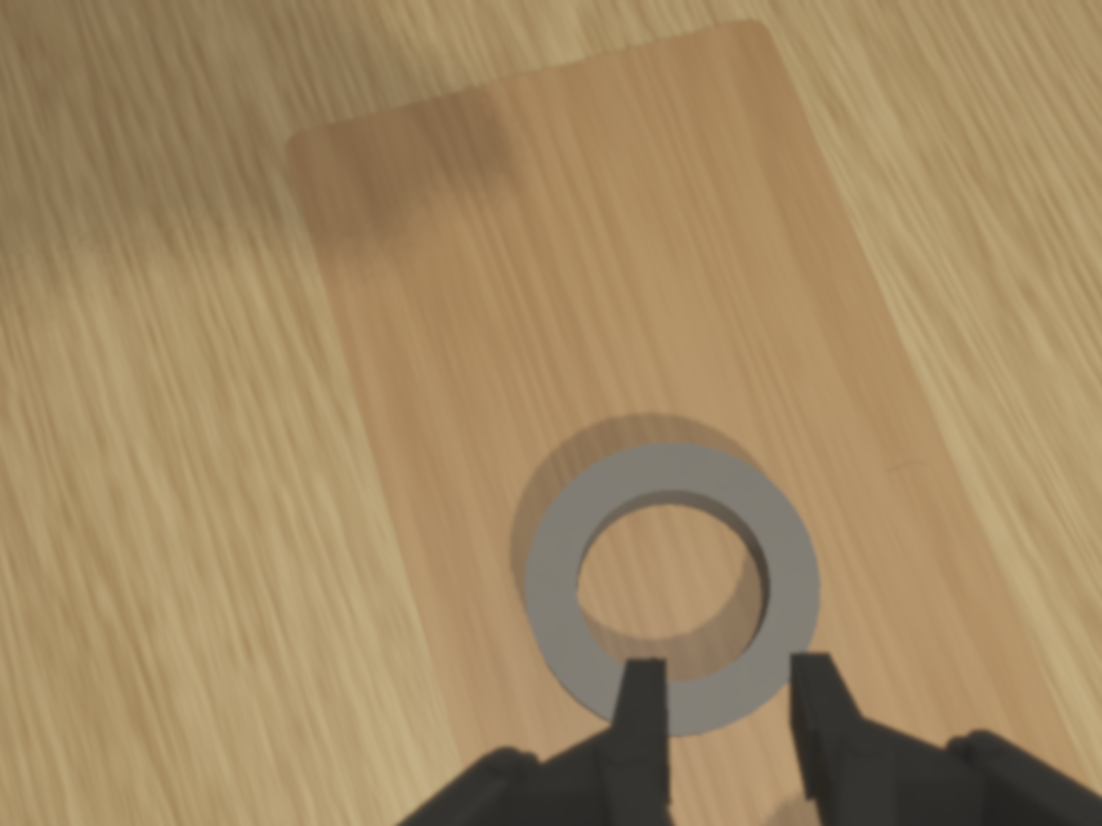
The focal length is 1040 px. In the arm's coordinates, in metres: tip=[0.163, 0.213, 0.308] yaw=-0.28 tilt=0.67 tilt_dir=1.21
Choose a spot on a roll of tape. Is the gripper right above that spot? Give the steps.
Roll of tape: at (714, 497)
Spot straight below the gripper: (645, 746)
Offset right in the picture: about 0.029 m
Offset up in the picture: about 0.096 m
Picture right, in the arm's axes = (cos(yaw), sin(yaw)) = (cos(-0.28), sin(-0.28)) = (0.961, -0.276)
Picture up, in the arm's axes = (-sin(yaw), cos(yaw)) = (0.276, 0.961)
Move = offset right * picture right + offset up * picture up = 0.029 * (0.961, -0.276) + 0.096 * (0.276, 0.961) = (0.054, 0.084) m
New position = tip + move = (0.163, 0.213) + (0.054, 0.084) = (0.217, 0.297) m
Distance to move = sqrt(0.054^2 + 0.084^2) = 0.100 m
Lined up (within 0.02 m)? 0.100 >= 0.02, so no
